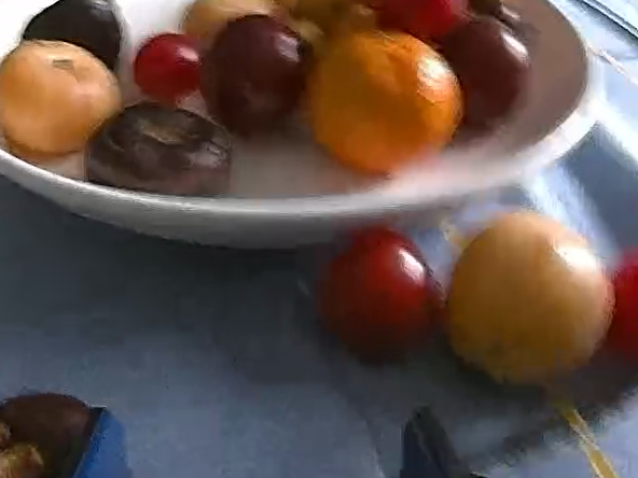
Checking the yellow-orange round fruit at (384, 97) against the red tomato at (378, 286), the one with less depth is the red tomato.
The real width of the red tomato at (378, 286) is roughly 3 cm.
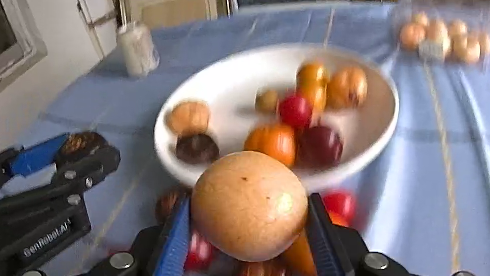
Checking the tan round fruit at (248, 201) against the red fruit at (296, 110), the one with less depth is the tan round fruit.
The real width of the tan round fruit at (248, 201) is roughly 4 cm.
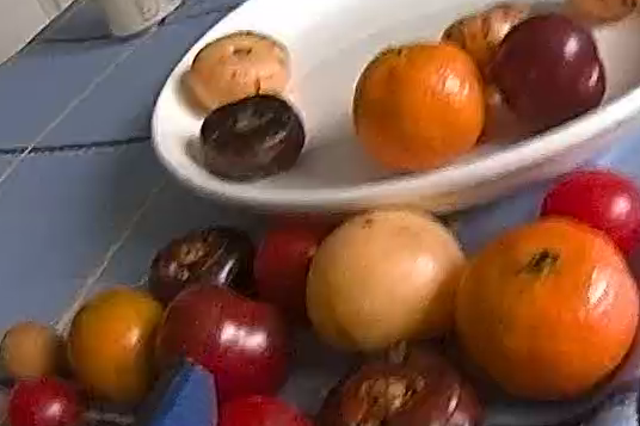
The real width of the orange at (551, 302) is roughly 4 cm.
